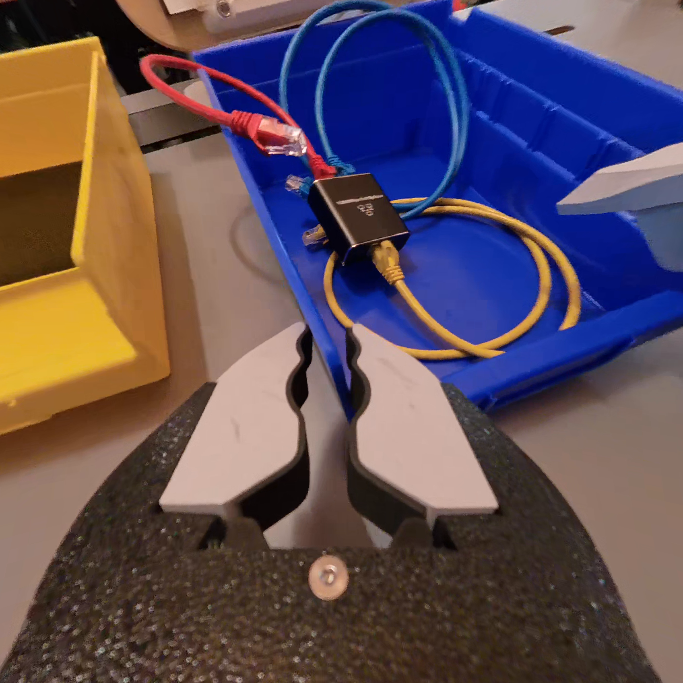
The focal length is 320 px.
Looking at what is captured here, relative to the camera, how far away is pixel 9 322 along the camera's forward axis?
0.238 m

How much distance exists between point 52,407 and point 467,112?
0.330 meters

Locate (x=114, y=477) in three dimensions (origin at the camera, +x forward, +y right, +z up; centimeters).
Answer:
(6.5, -4.7, -2.8)

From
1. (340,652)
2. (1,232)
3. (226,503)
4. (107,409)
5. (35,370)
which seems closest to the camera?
(340,652)

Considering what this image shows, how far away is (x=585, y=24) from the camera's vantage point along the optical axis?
1.681ft

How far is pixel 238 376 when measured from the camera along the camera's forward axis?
95 mm

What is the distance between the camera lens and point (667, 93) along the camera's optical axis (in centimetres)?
17.1

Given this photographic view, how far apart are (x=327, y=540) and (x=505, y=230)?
0.840 feet

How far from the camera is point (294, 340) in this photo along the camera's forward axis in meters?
0.112

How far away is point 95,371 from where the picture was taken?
157mm

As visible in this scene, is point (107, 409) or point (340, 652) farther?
point (107, 409)

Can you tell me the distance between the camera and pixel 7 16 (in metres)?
1.077

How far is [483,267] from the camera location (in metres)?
0.246

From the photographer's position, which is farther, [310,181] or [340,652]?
[310,181]

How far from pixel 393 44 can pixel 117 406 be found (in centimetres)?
34.3

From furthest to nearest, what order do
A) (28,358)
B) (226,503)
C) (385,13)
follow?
(385,13) > (28,358) > (226,503)

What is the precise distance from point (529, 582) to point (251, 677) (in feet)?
0.142

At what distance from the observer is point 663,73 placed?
414mm

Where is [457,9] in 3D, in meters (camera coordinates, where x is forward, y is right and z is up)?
(2.635, 0.878, 2.546)

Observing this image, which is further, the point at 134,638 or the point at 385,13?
the point at 385,13

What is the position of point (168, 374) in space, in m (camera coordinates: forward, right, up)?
(0.203, -0.111, -0.021)

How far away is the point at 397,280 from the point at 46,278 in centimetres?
27.7

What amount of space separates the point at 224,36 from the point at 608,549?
463 millimetres
